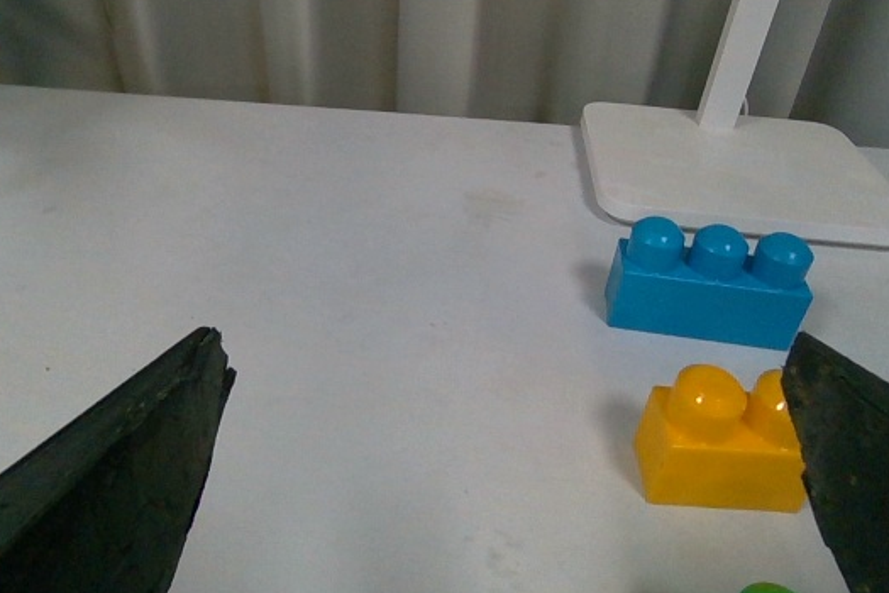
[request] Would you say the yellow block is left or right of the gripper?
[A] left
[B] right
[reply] B
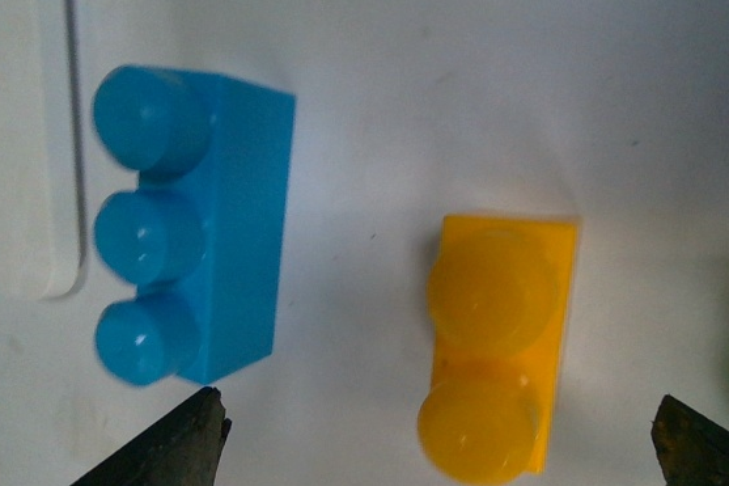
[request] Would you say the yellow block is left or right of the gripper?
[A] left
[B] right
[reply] B
